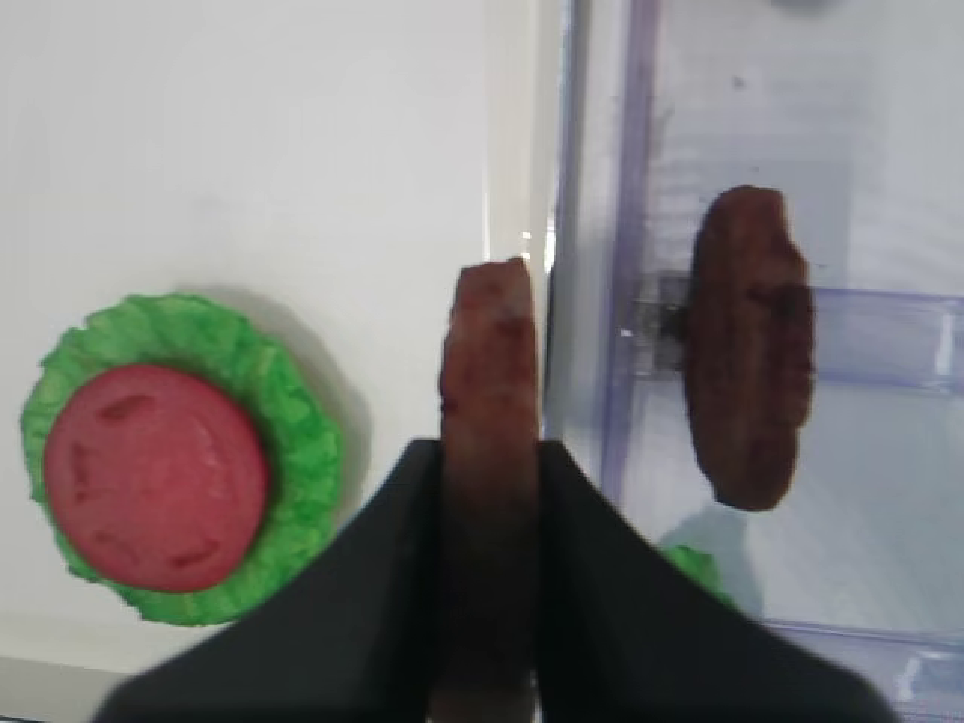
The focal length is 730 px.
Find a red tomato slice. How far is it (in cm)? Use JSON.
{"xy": [155, 467], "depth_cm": 25.7}
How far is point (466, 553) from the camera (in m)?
0.097
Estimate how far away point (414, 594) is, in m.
0.079
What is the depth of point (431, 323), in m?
0.273
